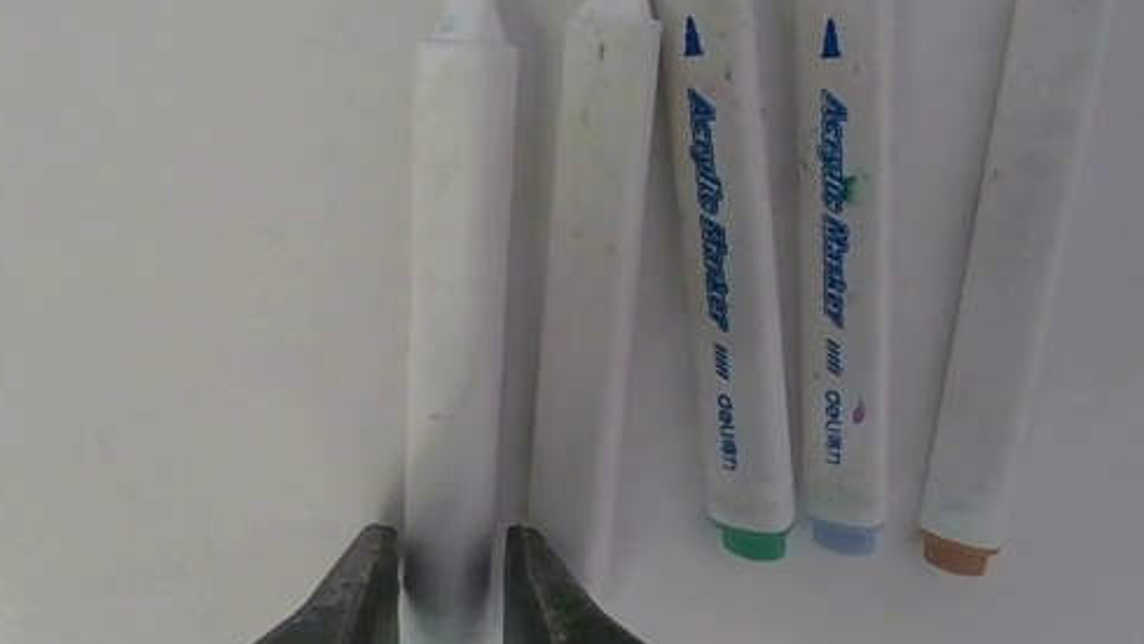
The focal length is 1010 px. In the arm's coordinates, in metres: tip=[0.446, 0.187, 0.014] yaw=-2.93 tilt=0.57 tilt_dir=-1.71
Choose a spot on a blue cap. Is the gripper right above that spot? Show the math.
Blue cap: at (850, 542)
Where the gripper would land: (451, 540)
Error right in the picture ≈ 0.064 m
Error up in the picture ≈ -0.006 m
Picture right, in the arm's axes = (cos(yaw), sin(yaw)) = (cos(-2.93), sin(-2.93)) = (-0.978, -0.210)
Picture up, in the arm's axes = (-sin(yaw), cos(yaw)) = (0.210, -0.978)
Move = error right × picture right + error up × picture up = 0.064 × (-0.978, -0.210) + (-0.006) × (0.210, -0.978) = (-0.064, -0.008) m
New position = tip + move = (0.446, 0.187) + (-0.064, -0.008) = (0.382, 0.179) m
Distance to move = √((-0.064)² + (-0.008)²) = 0.064 m
Lined up (within 0.02 m)? 0.064 ≥ 0.02, so no
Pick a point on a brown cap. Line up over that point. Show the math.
Brown cap: at (967, 560)
Where the gripper would land: (451, 540)
Error right in the picture ≈ 0.088 m
Error up in the picture ≈ -0.012 m
Picture right, in the arm's axes = (cos(yaw), sin(yaw)) = (cos(-2.93), sin(-2.93)) = (-0.978, -0.210)
Picture up, in the arm's axes = (-sin(yaw), cos(yaw)) = (0.210, -0.978)
Move = error right × picture right + error up × picture up = 0.088 × (-0.978, -0.210) + (-0.012) × (0.210, -0.978) = (-0.089, -0.007) m
New position = tip + move = (0.446, 0.187) + (-0.089, -0.007) = (0.357, 0.180) m
Distance to move = √((-0.089)² + (-0.007)²) = 0.089 m
Lined up before the move (within 0.02 m)? 0.089 ≥ 0.02, so no
